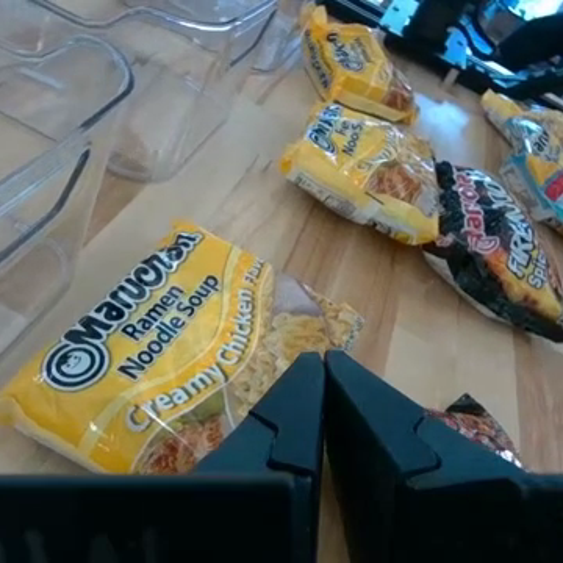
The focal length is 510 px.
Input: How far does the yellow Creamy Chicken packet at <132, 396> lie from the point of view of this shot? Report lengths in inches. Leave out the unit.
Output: 7.2
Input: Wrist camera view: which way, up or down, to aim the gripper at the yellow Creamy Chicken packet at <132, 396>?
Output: down
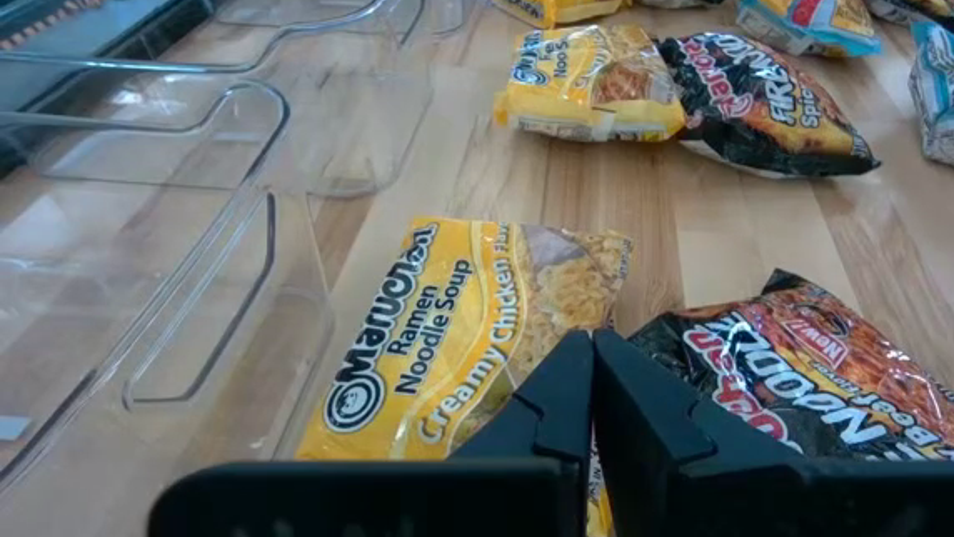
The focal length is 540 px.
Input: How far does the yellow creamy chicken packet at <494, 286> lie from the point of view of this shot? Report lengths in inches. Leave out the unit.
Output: 9.0
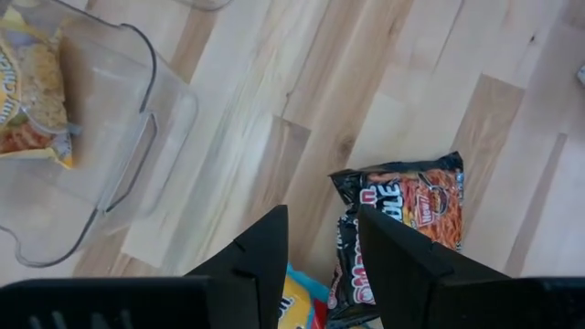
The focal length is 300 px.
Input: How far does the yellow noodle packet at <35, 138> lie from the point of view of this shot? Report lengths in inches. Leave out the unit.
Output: 10.1
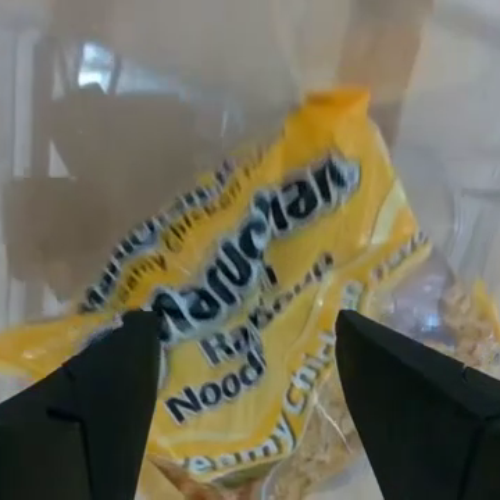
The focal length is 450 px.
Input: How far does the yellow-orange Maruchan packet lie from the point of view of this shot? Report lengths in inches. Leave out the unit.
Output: 4.5
